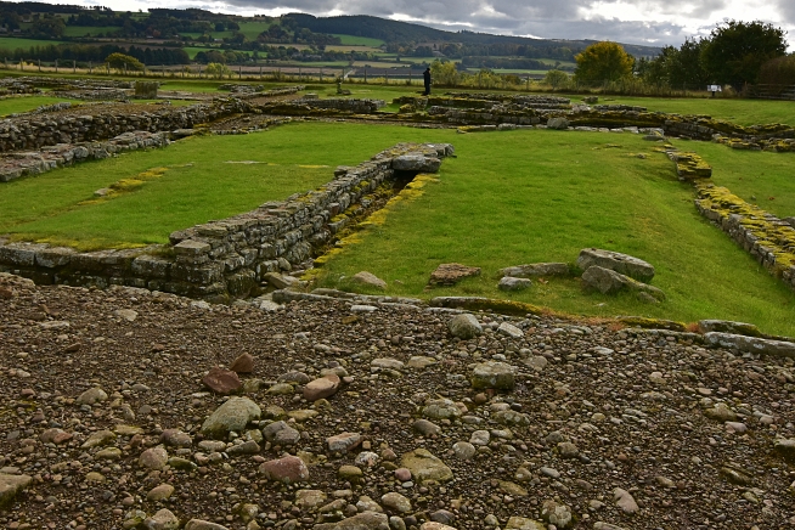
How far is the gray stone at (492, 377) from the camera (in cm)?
536.7
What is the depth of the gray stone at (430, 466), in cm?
428.1
